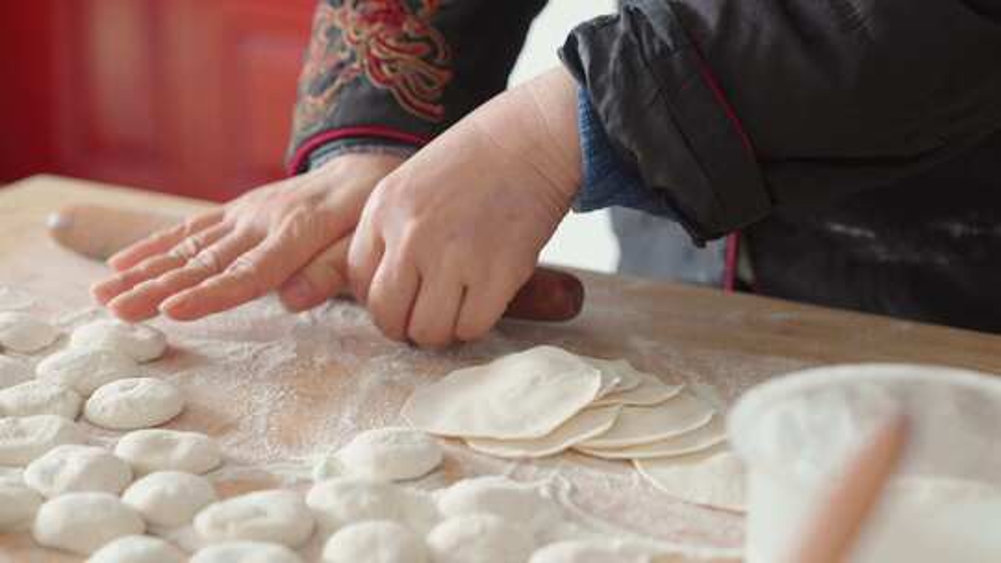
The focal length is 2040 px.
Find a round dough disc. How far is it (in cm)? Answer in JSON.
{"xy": [506, 397], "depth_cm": 87.6}
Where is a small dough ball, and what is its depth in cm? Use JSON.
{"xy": [369, 504], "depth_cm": 79.5}
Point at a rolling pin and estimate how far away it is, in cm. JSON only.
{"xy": [138, 225], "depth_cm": 106.8}
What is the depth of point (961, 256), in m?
1.001
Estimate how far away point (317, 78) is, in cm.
104.5
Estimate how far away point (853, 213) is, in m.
1.018
